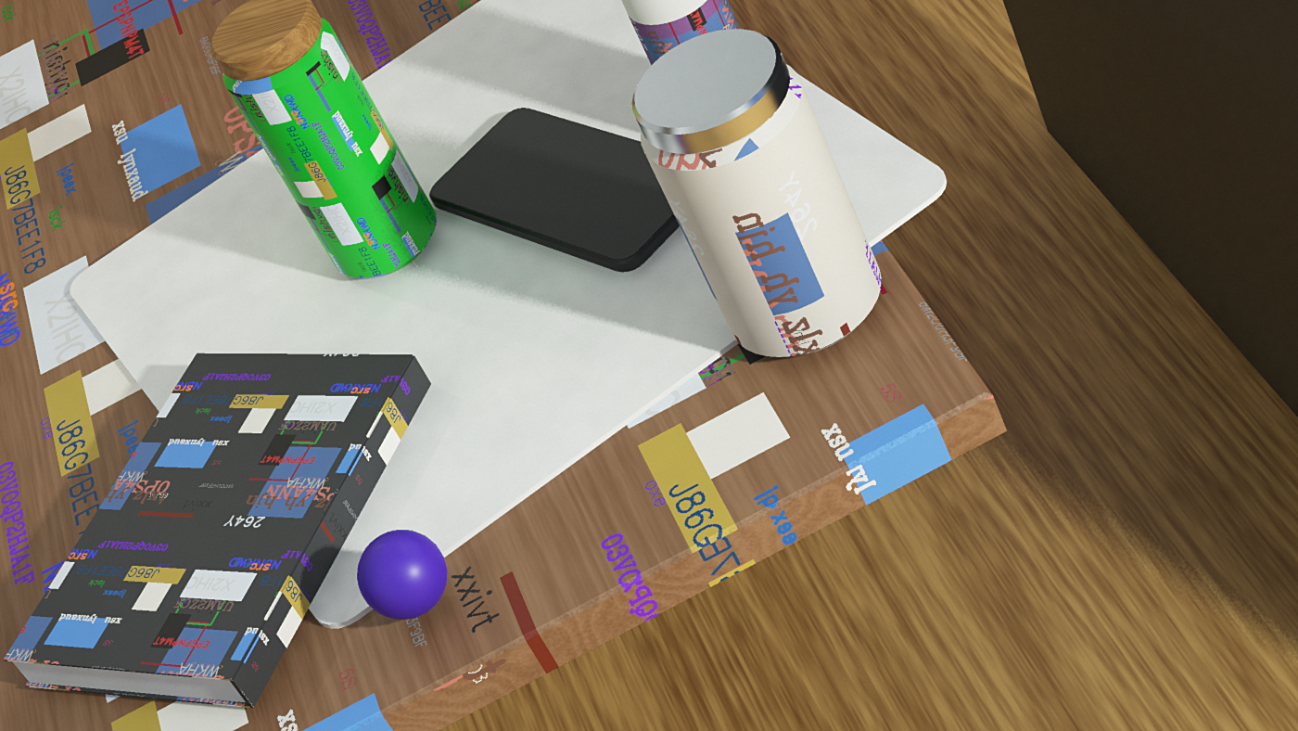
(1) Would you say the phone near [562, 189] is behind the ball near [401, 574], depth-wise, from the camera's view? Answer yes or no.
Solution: Yes
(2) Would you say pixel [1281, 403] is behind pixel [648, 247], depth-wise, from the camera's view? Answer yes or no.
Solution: Yes
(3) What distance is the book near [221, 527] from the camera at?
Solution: 1.19 m or so.
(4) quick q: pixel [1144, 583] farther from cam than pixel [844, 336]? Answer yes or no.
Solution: Yes
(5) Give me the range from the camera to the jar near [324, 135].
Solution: The jar near [324, 135] sits about 1.26 m away.
